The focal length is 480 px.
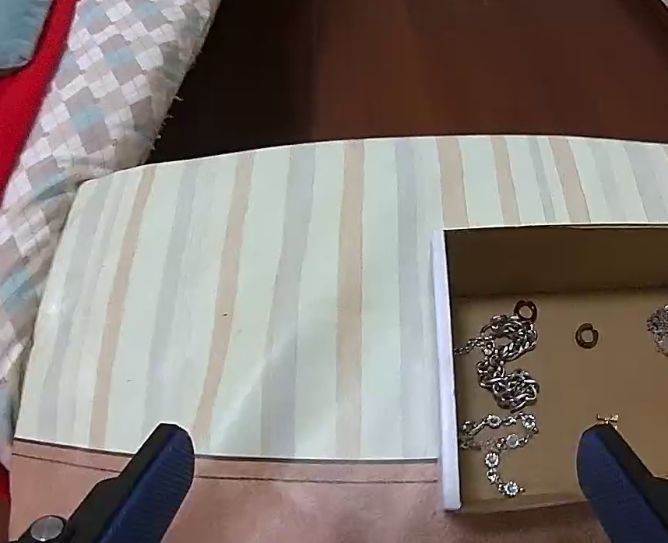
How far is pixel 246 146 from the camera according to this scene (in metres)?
0.98

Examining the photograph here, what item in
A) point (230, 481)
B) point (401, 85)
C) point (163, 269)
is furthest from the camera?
point (401, 85)

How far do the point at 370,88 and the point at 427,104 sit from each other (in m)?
0.14

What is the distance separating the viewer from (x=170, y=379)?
0.896 feet

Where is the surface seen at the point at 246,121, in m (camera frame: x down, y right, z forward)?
(-0.332, -0.198, 1.013)

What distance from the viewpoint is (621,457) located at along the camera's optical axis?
0.270ft

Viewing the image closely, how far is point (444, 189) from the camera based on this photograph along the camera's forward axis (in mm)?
305

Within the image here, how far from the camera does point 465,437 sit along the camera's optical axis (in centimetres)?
23.0

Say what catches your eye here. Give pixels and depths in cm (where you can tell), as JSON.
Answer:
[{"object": "thick silver chain", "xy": [497, 362]}, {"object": "striped cloth", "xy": [240, 290], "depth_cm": 29.3}, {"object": "gem-studded silver chain", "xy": [497, 446]}, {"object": "open cardboard box", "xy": [446, 368], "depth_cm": 18.1}]

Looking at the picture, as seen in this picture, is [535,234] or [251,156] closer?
[535,234]

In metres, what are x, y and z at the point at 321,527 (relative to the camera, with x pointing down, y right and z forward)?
(0.132, -0.009, 0.222)

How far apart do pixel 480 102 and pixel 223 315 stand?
2.813 feet

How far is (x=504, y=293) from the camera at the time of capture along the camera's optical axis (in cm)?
26.0

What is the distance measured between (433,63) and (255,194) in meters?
0.87

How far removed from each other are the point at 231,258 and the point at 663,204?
11.89 inches

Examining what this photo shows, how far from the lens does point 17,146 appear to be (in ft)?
1.16

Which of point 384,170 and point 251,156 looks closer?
point 384,170

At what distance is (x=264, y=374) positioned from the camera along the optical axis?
0.26 metres
